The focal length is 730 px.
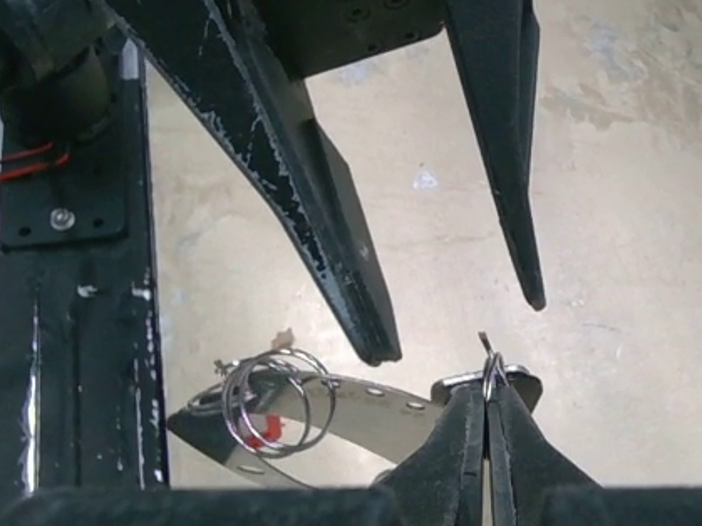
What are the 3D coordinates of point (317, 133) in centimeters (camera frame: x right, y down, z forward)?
(-0.7, -2.9, 16.5)

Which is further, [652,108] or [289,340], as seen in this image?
[652,108]

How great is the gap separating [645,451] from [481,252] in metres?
0.167

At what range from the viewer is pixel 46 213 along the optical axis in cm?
48.8

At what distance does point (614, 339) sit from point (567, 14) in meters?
0.298

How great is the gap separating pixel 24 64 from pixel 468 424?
37.4 centimetres

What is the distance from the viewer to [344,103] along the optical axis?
0.546m

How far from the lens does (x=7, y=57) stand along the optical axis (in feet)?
1.351

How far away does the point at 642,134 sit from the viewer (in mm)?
538

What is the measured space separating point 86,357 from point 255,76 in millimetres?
353

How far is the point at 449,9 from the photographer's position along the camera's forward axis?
127 millimetres

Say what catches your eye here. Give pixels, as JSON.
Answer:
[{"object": "red tag", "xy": [270, 431]}]

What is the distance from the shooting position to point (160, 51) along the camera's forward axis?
0.435ft

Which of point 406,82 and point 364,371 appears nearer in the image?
point 364,371

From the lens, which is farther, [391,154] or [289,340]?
[391,154]

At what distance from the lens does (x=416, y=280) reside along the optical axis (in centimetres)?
47.8

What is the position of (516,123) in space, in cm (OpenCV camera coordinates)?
(3.2, -2.7, 13.6)

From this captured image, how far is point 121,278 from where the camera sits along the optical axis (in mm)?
477
